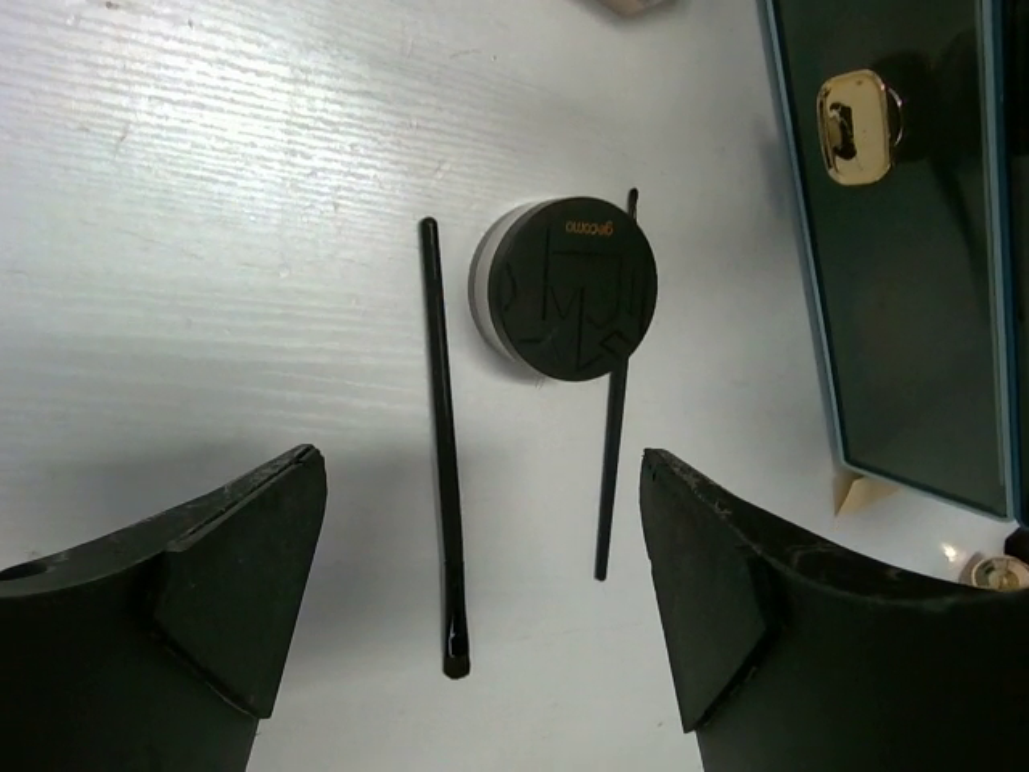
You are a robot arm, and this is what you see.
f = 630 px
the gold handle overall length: 3.9 centimetres
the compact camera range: 21.0 centimetres
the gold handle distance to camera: 22.1 centimetres
